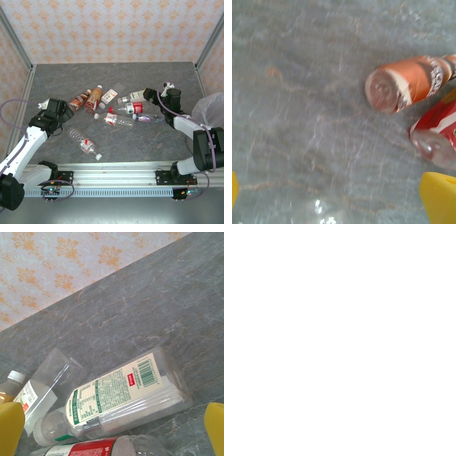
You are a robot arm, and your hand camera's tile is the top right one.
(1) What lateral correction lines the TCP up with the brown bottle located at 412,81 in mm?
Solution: 90 millimeters to the right
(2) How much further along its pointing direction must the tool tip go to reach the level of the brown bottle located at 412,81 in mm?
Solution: Approx. 124 millimeters
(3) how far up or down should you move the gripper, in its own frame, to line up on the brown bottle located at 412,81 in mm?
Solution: 16 millimeters up
